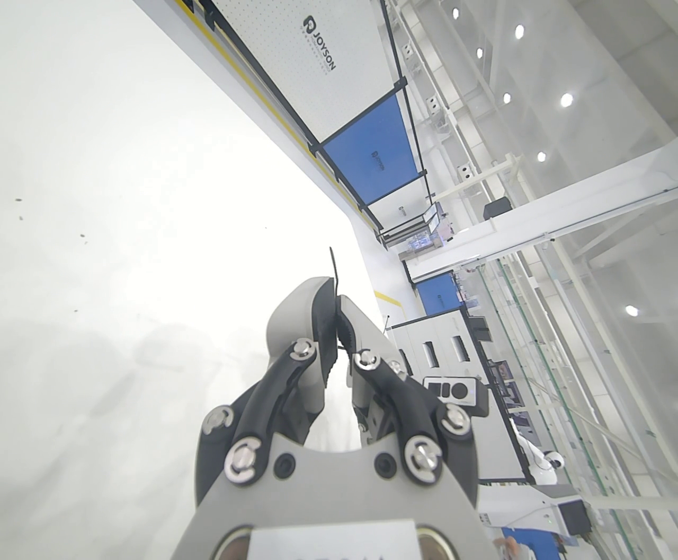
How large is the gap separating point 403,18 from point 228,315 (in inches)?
249.73

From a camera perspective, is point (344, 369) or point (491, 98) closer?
point (344, 369)

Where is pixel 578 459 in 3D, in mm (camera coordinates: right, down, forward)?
(4274, 2870, 4055)

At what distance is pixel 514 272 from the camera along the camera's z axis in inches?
176.09

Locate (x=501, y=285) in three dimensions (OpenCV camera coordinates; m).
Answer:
(3.170, -0.215, 4.567)

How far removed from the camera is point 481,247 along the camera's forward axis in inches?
142.65

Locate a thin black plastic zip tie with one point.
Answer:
(335, 269)

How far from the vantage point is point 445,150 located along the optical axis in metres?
4.393

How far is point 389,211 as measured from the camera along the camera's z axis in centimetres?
362.6

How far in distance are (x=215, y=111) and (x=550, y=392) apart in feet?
19.666

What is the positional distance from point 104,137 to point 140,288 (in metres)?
0.124

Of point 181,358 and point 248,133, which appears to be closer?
point 181,358

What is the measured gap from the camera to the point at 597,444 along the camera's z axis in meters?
3.923

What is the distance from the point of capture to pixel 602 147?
299.8 cm

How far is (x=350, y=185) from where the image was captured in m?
3.020

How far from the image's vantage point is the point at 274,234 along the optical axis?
34.9cm

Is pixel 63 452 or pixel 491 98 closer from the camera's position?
pixel 63 452

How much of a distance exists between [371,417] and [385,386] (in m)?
0.020
